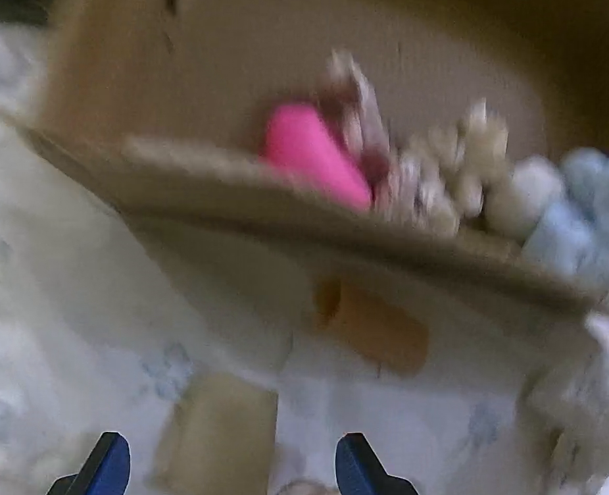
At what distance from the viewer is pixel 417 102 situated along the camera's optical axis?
186 millimetres

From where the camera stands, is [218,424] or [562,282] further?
[218,424]

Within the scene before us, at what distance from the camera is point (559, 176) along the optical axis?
0.572 feet

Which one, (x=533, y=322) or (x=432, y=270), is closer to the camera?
(x=432, y=270)

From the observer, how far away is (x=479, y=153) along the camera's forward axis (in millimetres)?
153

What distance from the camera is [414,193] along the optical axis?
0.485ft

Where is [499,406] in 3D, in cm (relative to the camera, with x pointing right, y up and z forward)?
(9.9, -7.1, 17.2)

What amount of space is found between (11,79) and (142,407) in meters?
0.156

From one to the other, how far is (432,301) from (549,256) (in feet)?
0.196

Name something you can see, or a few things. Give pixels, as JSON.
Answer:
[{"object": "box", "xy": [304, 221]}]

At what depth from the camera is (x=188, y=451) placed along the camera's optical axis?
0.118 meters

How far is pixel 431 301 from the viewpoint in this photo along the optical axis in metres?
0.165

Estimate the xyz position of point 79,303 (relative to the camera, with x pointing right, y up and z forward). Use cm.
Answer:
(-7.5, -1.7, 12.1)

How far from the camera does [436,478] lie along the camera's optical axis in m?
0.151

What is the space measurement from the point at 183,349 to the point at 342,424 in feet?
0.217

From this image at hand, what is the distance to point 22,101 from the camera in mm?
134

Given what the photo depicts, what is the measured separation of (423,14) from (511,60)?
0.213 ft

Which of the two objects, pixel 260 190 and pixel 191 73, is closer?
pixel 260 190
